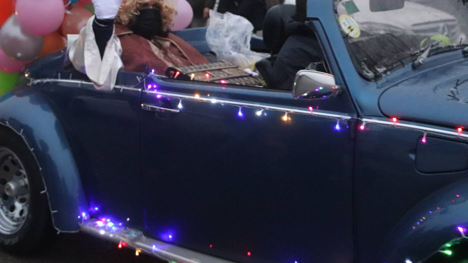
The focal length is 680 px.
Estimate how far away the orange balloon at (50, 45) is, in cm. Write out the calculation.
Opposite edges: (40, 51), (65, 44)
True size ≈ 17.3 cm
Size in the image = √((65 − 40)² + (51 − 44)²) = 26 px
Depth = focal length × true size / size in the image = 680 × 17.3 / 26 = 452.5 cm
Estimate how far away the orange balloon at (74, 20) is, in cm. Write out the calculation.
Opposite edges: (84, 6), (62, 36)
True size ≈ 24.2 cm
Size in the image = √((84 − 62)² + (36 − 6)²) = 37 px
Depth = focal length × true size / size in the image = 680 × 24.2 / 37 = 444.8 cm
